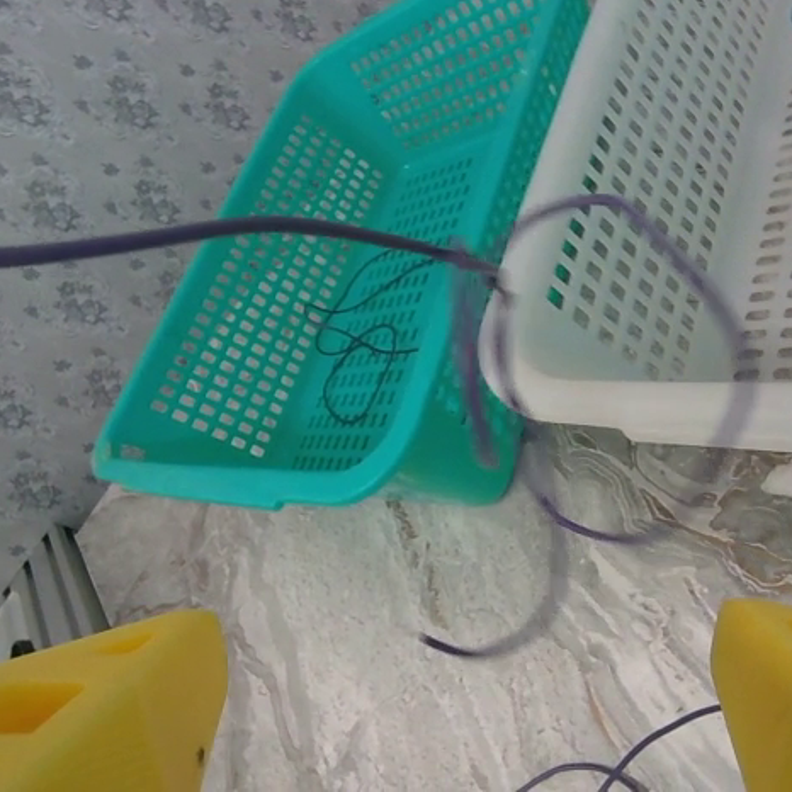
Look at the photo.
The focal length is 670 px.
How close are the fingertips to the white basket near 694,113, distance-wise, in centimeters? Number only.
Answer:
28.1
